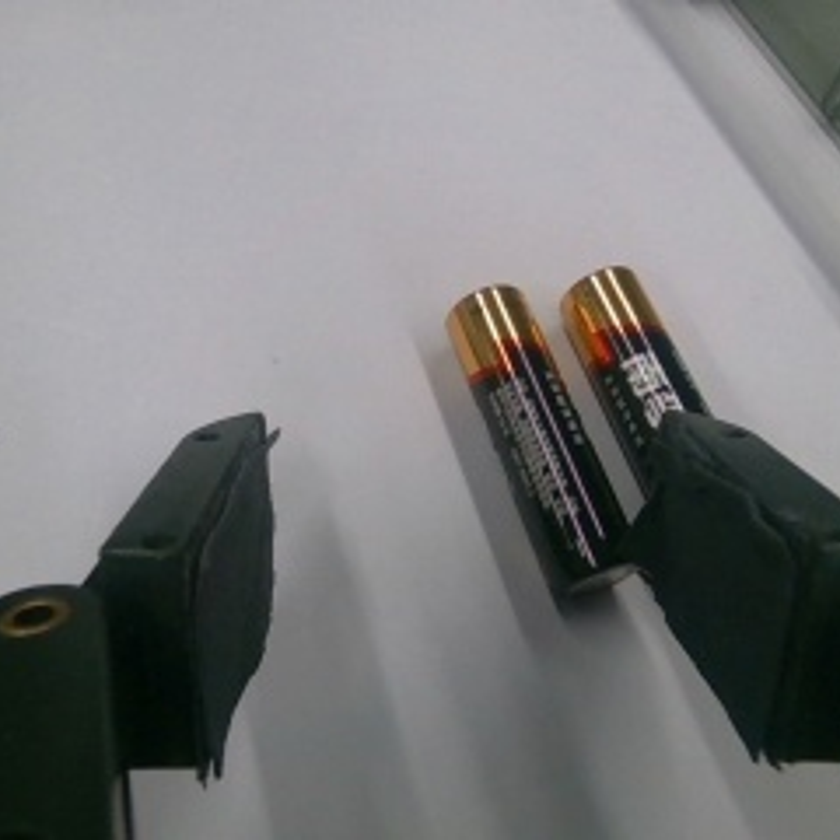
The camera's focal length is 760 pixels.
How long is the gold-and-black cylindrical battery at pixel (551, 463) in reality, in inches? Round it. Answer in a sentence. The estimate for the length of the gold-and-black cylindrical battery at pixel (551, 463) is 2 inches.
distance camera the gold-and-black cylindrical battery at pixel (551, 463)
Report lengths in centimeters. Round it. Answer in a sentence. From where the picture was taken, the gold-and-black cylindrical battery at pixel (551, 463) is about 11 centimeters away.
